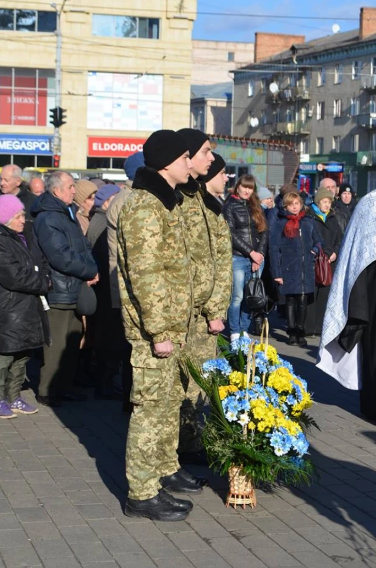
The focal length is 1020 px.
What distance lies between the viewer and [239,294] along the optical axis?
12016 millimetres

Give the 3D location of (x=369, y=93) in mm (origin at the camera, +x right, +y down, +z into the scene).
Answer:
(12793, -13457, 72095)

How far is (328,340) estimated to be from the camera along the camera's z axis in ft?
27.3

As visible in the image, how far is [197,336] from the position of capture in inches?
258

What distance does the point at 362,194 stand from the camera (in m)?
72.6

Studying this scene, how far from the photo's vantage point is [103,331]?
8.94 metres

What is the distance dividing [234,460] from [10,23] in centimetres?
5401

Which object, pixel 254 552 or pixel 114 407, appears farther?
pixel 114 407

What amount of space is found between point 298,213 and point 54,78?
46.3 meters

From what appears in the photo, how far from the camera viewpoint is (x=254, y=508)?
574cm

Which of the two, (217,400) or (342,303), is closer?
(217,400)

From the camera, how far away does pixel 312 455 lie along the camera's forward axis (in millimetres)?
6986

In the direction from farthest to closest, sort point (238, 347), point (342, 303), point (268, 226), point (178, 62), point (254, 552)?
point (178, 62) > point (268, 226) > point (342, 303) > point (238, 347) > point (254, 552)

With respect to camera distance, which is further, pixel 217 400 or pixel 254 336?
pixel 254 336

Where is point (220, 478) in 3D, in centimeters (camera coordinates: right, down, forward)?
(20, 121, 636)

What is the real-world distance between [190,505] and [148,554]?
0.69 meters

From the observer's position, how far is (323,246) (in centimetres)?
1309

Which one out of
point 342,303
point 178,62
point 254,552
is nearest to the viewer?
point 254,552

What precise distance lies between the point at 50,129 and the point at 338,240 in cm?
4545

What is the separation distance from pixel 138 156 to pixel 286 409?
2971mm

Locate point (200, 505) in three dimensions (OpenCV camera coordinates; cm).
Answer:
(7, 125, 578)

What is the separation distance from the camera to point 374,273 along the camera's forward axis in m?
8.08

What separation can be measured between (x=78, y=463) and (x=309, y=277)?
6423mm
